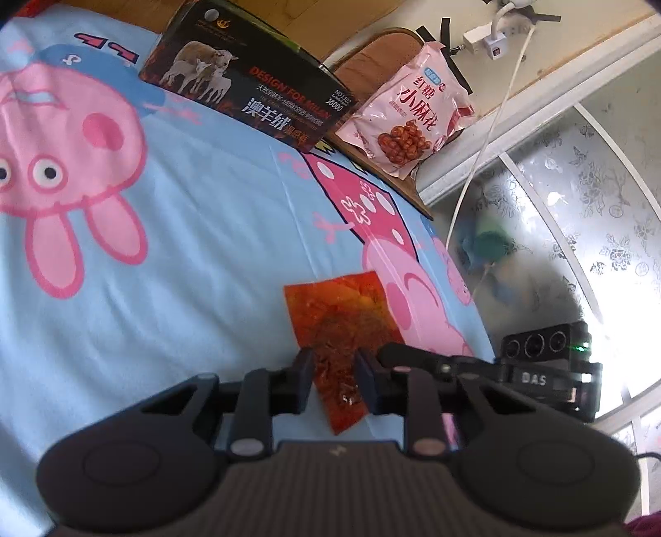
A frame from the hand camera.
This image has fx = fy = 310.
1. Could you work out the distance between point (327,321) and the blue cartoon-pig bedsheet near (165,256)? (Unit: cm) Reply in plain English.
Straight line: 9.7 centimeters.
2. Could you work out the distance between point (189,162) and point (299,474)? (Unit: cm) Reply in plain English.
Straight line: 18.7 centimeters.
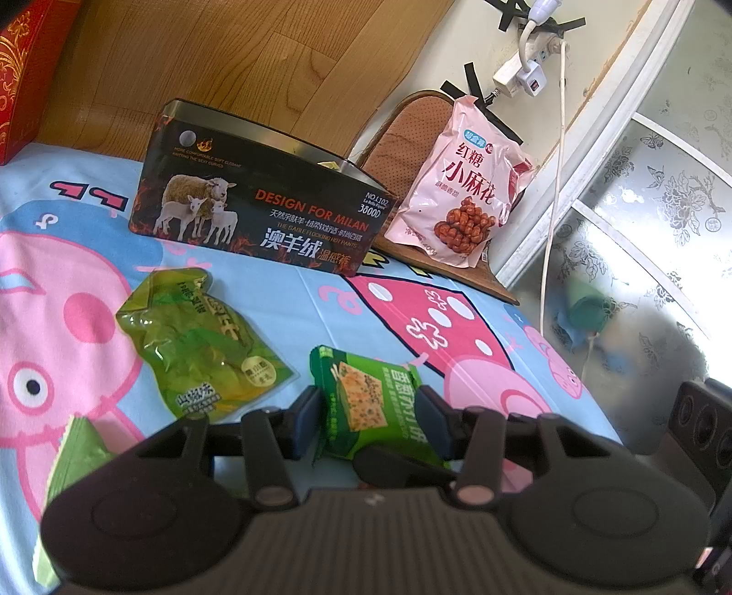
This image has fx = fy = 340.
3. Could you work out the distance between the green foil cracker packet near (373,403) and point (579,323)? (Unit: cm) Reply in plain English.
Straight line: 62.3 centimeters.
4. Could you work out the distance between the cartoon-print bedsheet near (320,293) and point (293,201)? (Unit: cm) Reply in plain English.
Straight line: 7.3 centimeters.
